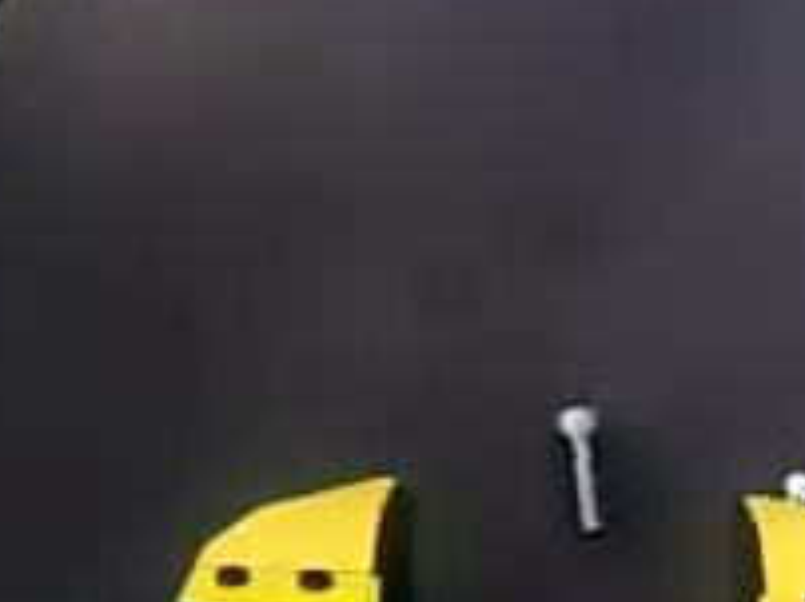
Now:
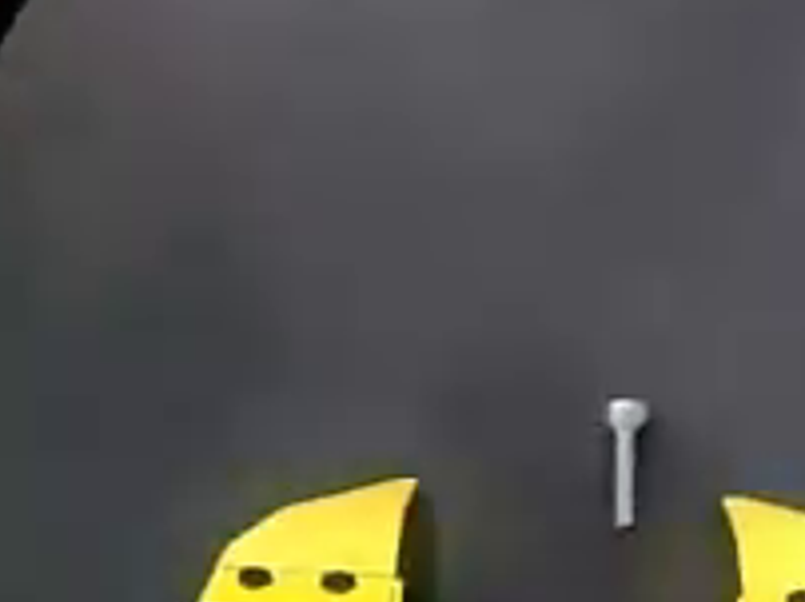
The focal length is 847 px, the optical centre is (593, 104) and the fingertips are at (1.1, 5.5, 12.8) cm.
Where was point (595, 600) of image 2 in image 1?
out of view
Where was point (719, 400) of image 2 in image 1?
[663, 400]
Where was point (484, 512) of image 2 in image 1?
[445, 519]
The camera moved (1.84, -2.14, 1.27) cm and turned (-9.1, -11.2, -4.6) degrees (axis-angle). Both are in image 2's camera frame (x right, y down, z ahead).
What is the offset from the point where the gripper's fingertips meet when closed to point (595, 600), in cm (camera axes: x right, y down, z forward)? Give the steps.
Same point in image 1: out of view, so can't triangulate
Depth by eye ~ 14.4 cm
Right of the camera ~ 0.0 cm
Down from the camera ~ 9.6 cm
Offset = (right, down, depth) - fingertips = (0.0, 9.6, 14.4) - (1.1, 5.5, 12.8) = (-1.1, 4.1, 1.6) cm
Between the fingers? no
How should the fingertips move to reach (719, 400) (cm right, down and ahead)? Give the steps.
Same point in image 1: (663, 400)
Lens distortion: large, but it mostly cancels out here
Corrected for the turn = (663, 400) rotated by (9.1, 11.2, 4.6) degrees = (809, 274)
Disparity in y = 274 - 400 = -126 px
Pixels from centre = 274 - 104 = 170 px
Depth = (focal length * move down - pixels from centre * move ahead) / disparity = (847 * (-2.14) - 170 * 1.27) / (-126) = (-1812.58 - 215.9) / (-126) = -2028.48 / (-126) = 16.1 cm
Right of the camera ~ 2.5 cm
Down from the camera ~ 5.9 cm
Offset = (right, down, depth) - fingertips = (2.5, 5.9, 16.1) - (1.1, 5.5, 12.8) = (1.4, 0.4, 3.3) cm
Between the fingers? no
